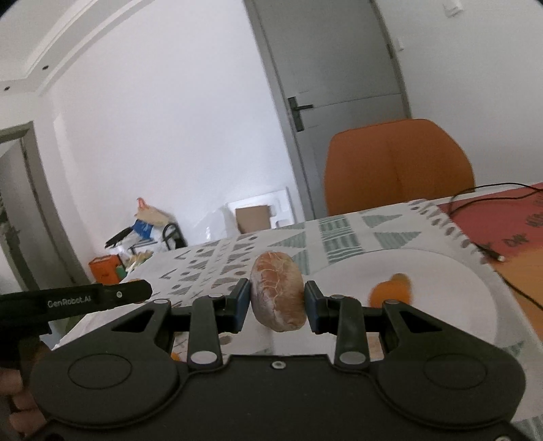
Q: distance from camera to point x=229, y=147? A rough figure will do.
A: 171 cm
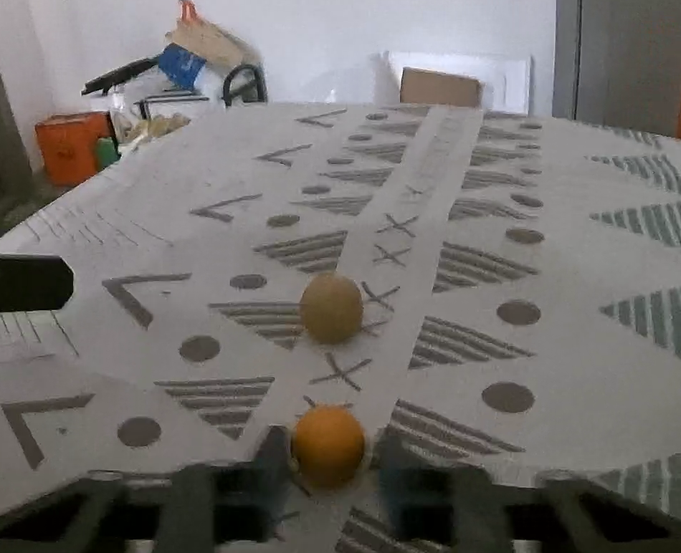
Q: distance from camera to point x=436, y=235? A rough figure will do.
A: 27 cm
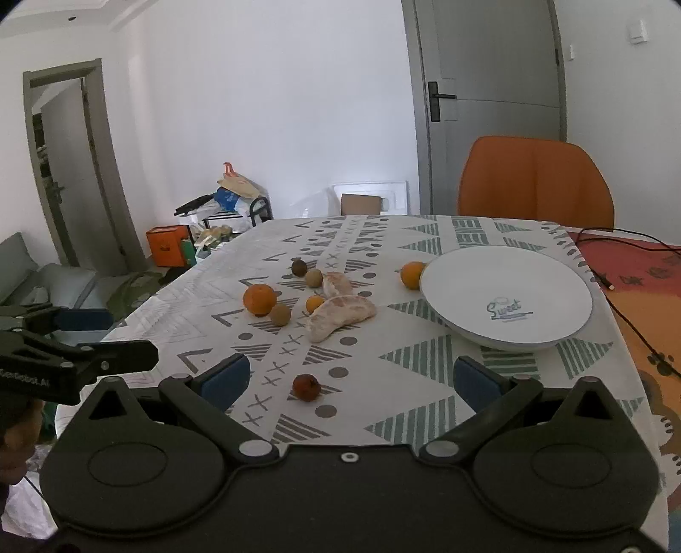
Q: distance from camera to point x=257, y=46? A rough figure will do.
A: 157 cm
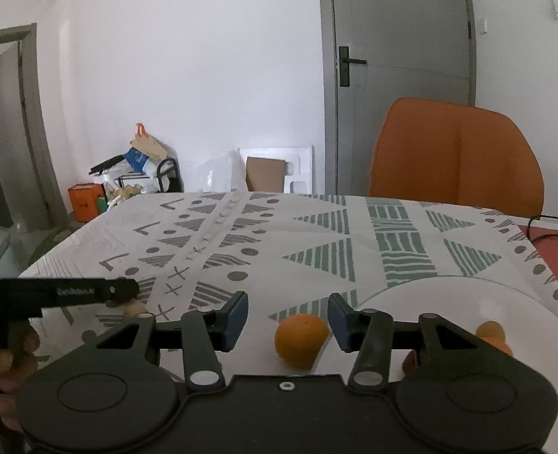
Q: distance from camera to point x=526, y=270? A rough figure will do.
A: 22 cm
